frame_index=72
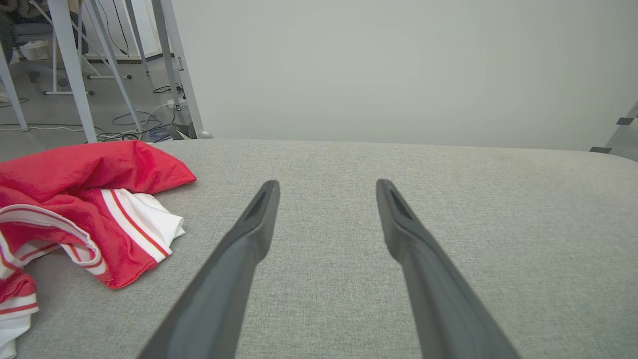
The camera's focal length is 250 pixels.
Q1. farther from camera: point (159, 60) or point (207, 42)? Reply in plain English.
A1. Looking at point (159, 60) and point (207, 42), the one further back is point (159, 60).

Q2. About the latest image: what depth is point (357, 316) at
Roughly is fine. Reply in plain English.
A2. The range from the camera to point (357, 316) is 202 millimeters.

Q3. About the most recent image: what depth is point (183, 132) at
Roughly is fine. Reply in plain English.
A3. The camera is separated from point (183, 132) by 881 millimeters.

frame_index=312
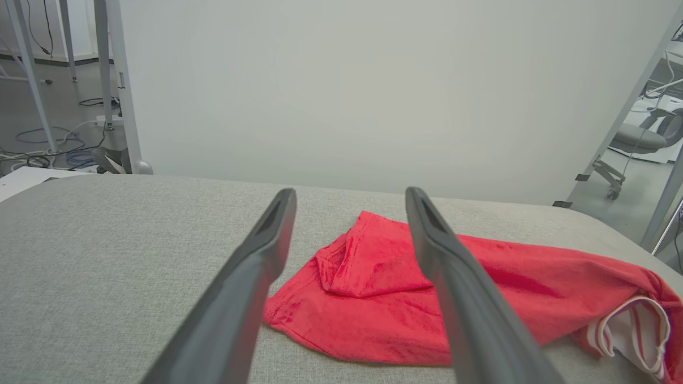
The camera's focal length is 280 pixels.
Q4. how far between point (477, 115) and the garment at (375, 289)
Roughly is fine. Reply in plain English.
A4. The vector from point (477, 115) to the garment at (375, 289) has a length of 559 millimeters.

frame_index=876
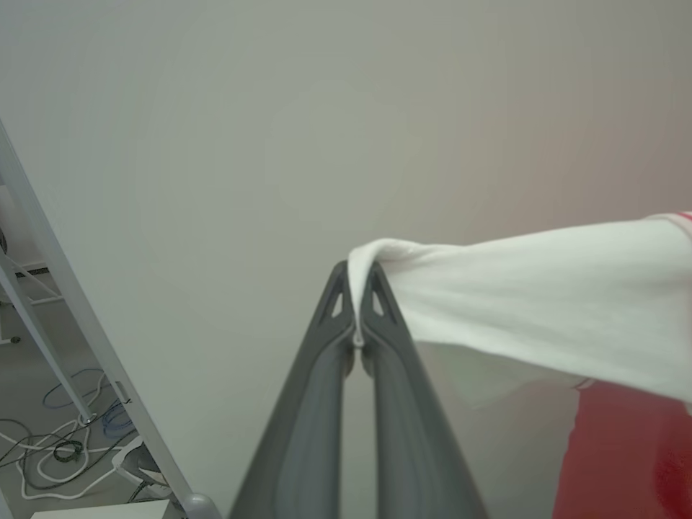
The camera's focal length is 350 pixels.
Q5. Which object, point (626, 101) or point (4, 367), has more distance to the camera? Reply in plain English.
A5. Comparing how far point (626, 101) and point (4, 367) are from the camera, the farther is point (4, 367).

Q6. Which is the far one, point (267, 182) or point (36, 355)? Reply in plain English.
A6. In terms of distance to the camera, between point (267, 182) and point (36, 355) the larger belongs to point (36, 355).

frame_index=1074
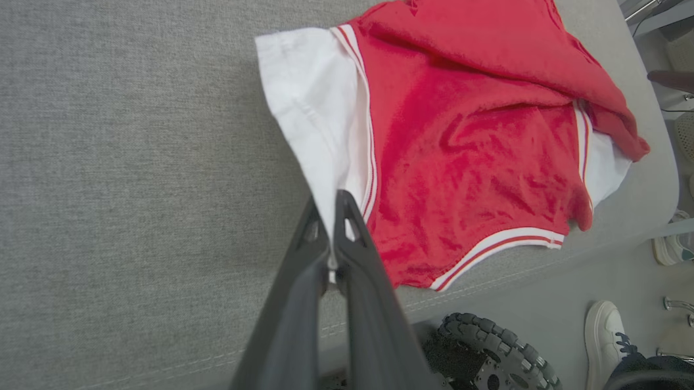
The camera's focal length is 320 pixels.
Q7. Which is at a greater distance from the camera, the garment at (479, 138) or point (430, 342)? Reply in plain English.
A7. Between point (430, 342) and the garment at (479, 138), the one that lies farther from the camera is point (430, 342).

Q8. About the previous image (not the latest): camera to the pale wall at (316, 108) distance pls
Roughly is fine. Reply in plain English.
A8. The distance from the camera to the pale wall at (316, 108) comes out to 278 millimeters.

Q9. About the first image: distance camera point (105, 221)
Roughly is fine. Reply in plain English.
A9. The range from the camera to point (105, 221) is 237 millimeters.

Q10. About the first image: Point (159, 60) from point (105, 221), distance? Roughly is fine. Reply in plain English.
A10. The actual distance between point (159, 60) and point (105, 221) is close to 3125 millimeters.

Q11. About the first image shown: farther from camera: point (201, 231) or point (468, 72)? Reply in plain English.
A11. Given point (201, 231) and point (468, 72), the farther one from the lens is point (468, 72).

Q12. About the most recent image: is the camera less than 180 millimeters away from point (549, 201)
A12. nope

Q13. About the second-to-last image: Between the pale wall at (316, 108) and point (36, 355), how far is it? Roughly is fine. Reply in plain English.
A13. Measured point to point, point (36, 355) and the pale wall at (316, 108) are 1823 millimeters apart.

